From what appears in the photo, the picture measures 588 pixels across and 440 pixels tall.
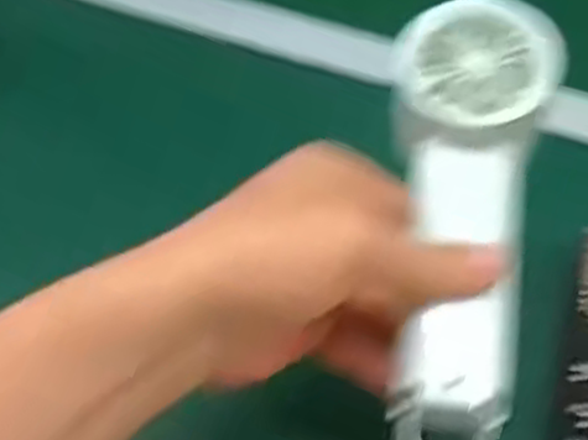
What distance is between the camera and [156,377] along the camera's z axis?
13.13 inches

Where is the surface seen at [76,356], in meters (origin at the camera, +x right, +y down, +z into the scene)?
(-0.072, 0.046, 0.315)

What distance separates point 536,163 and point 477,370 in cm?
21.3

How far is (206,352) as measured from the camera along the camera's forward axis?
33.7 centimetres

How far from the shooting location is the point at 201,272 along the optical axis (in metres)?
0.320

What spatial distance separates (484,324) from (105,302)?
14.2 centimetres

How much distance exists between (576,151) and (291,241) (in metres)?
0.262

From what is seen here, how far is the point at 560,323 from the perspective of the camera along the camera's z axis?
1.555ft

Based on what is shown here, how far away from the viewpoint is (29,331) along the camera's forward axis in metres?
0.315

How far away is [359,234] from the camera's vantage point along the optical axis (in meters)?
0.337

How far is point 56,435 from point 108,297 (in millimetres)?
50

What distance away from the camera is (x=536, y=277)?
49.3 centimetres

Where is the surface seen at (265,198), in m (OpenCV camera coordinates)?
(-0.010, -0.008, 0.340)

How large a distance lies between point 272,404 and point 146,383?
109 mm

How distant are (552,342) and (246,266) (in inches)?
8.21

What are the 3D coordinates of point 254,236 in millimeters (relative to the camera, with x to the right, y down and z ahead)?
(-14, 6, 327)

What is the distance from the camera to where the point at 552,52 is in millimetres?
389

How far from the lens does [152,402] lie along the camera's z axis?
0.339m
